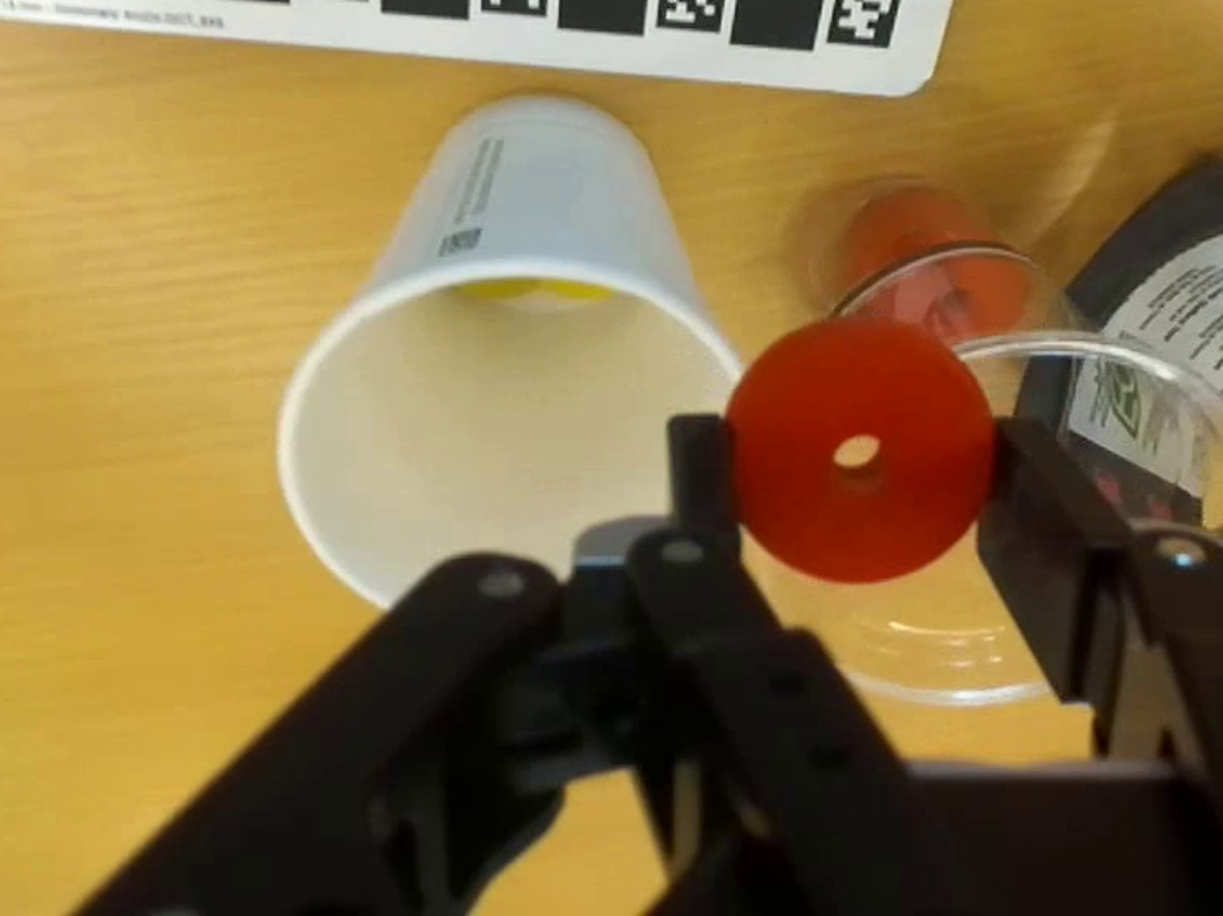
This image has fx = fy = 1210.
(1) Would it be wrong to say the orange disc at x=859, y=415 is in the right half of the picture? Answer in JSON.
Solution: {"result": "no"}
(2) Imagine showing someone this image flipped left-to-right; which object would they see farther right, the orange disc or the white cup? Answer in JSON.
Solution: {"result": "the white cup"}
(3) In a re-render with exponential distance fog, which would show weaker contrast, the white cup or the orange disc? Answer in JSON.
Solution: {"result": "the white cup"}
